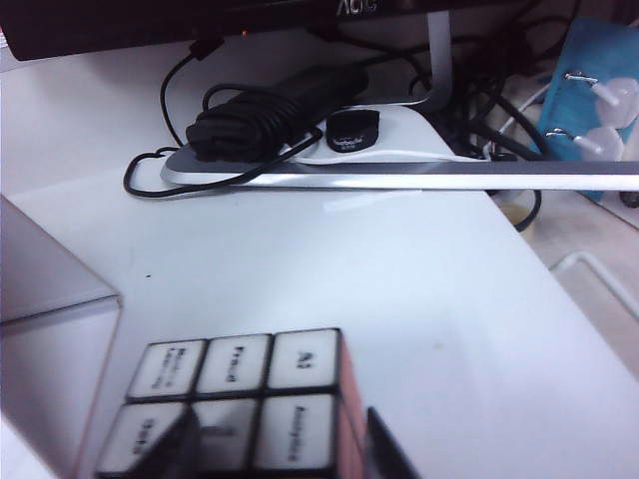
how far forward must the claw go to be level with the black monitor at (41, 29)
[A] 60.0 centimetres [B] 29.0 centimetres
B
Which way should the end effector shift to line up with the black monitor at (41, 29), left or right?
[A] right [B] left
B
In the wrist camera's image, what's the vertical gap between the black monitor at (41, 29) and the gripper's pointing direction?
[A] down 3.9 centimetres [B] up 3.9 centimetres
B
